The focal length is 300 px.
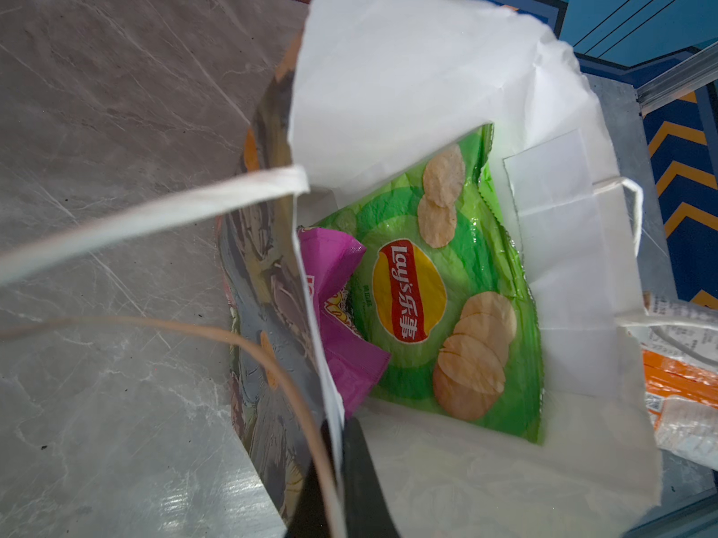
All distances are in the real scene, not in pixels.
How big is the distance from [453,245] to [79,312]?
0.335 m

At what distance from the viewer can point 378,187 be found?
0.235 m

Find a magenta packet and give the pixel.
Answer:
(340, 297)

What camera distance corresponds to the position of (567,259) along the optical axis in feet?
0.632

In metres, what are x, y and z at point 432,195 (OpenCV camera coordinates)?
(0.049, -0.047, 0.207)

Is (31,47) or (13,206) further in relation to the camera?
(31,47)

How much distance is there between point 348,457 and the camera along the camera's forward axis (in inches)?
3.02

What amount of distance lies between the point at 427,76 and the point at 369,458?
0.496 feet

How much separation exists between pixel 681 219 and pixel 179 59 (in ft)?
3.041

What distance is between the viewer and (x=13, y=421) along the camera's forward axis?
24.3 centimetres

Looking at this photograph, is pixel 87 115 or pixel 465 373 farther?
pixel 87 115

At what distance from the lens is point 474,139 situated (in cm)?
18.9

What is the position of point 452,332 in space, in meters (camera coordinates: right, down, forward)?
(0.063, 0.040, 0.210)

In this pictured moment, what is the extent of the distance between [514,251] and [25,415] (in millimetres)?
410

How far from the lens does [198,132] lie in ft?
1.074

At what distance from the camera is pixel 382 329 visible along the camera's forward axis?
245 millimetres

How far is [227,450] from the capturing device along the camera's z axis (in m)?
0.299

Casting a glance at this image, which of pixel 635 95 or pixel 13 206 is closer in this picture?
pixel 13 206
